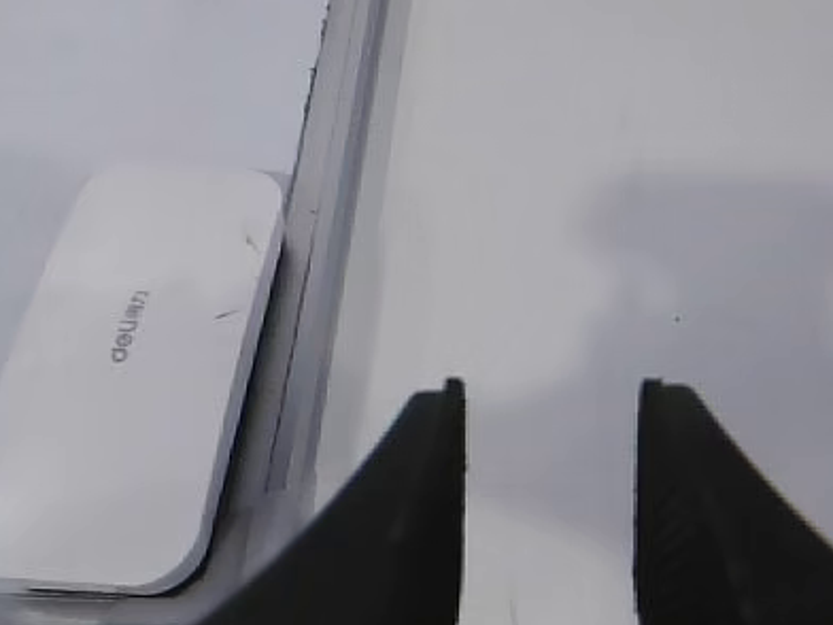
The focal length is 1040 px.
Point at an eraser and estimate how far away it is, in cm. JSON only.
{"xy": [122, 377], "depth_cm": 28.9}
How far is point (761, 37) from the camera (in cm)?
43.7
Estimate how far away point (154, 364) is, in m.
0.291
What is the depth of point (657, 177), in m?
0.394
